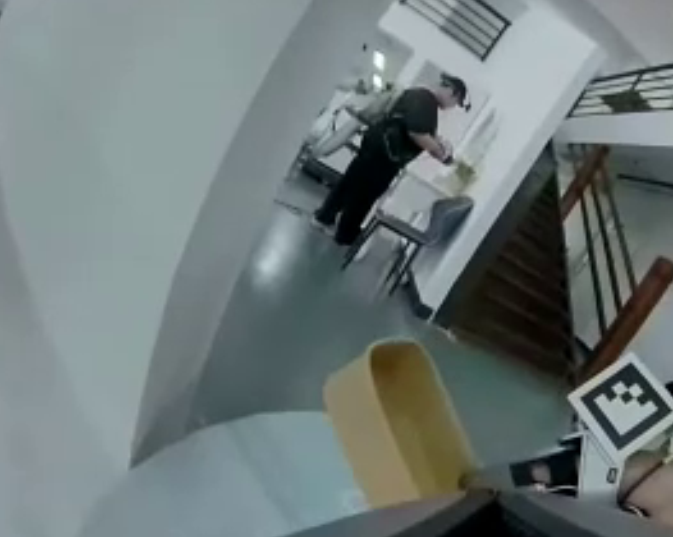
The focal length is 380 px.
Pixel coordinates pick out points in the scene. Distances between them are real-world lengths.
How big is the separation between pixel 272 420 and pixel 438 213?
2350 millimetres

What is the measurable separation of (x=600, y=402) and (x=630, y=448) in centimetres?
4.2

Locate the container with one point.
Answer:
(395, 415)

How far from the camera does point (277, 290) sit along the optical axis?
2.040m

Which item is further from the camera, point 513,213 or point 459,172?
point 459,172

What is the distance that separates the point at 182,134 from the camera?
0.249 m

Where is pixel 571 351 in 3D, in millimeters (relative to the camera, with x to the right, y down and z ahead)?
(1946, 709, 2793)

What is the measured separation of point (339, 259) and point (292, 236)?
0.351m

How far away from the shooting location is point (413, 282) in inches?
109.08

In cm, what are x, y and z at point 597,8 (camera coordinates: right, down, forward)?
(344.1, -406.7, 430.2)

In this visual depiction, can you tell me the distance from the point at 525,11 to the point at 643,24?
1832mm

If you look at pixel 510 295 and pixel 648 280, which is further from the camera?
pixel 510 295

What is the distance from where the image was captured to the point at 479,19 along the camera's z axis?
4993mm

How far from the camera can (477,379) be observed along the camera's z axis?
81.31 inches

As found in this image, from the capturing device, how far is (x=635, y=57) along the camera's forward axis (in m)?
4.347

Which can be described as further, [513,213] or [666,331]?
[666,331]

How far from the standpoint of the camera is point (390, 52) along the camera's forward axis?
17.660 feet

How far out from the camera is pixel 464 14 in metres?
5.011
